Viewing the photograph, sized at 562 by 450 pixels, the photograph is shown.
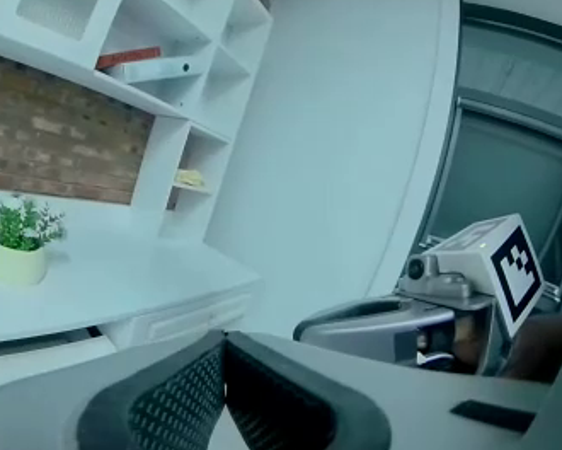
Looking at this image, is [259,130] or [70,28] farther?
[259,130]

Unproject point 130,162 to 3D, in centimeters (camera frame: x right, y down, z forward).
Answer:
(-67.3, -28.0, 100.8)

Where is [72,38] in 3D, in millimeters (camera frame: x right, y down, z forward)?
(-495, -468, 407)

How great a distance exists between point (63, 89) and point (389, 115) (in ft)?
4.511

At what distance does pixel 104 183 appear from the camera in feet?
3.047

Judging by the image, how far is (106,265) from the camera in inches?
24.27

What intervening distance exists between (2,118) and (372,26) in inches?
67.59

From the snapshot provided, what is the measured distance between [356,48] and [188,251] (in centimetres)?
131.4

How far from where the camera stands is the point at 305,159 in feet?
4.196

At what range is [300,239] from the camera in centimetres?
127.6

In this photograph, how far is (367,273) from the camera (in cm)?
116.6

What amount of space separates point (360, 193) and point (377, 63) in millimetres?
664

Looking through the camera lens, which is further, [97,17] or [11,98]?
[11,98]

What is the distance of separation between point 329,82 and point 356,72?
148mm

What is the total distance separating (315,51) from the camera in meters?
1.271

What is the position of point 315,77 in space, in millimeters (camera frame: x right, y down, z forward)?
(211, -775, 1269)

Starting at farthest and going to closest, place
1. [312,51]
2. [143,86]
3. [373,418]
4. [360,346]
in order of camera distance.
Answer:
[312,51] > [143,86] > [360,346] > [373,418]

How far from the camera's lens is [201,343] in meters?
0.089

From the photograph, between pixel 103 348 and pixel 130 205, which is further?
pixel 130 205

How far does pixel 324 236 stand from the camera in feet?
4.067

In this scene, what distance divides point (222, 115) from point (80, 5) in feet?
2.483

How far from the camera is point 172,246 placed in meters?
0.982

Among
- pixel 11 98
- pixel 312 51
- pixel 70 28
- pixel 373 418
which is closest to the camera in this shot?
pixel 373 418
